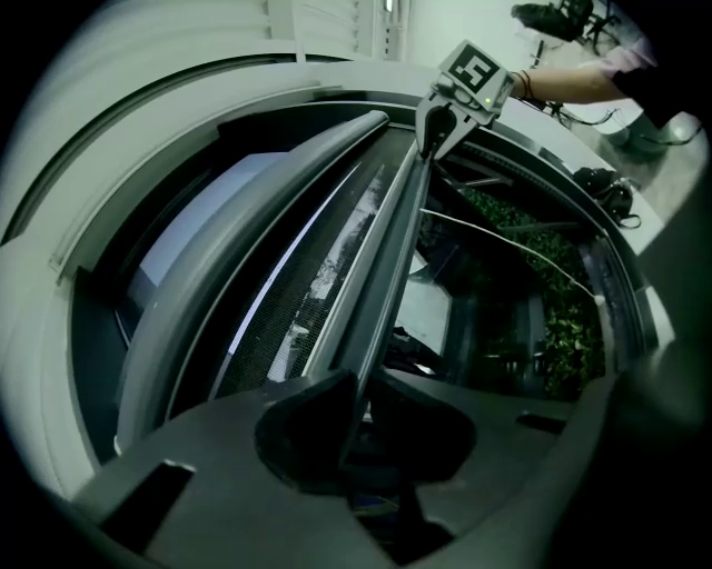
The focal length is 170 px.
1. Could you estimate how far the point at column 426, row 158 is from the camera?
229 mm
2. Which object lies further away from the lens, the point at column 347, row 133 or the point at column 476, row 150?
the point at column 476, row 150
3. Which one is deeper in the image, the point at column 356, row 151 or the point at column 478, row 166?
the point at column 478, row 166
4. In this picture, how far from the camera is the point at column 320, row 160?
174 mm
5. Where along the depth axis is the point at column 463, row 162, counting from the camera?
341 mm
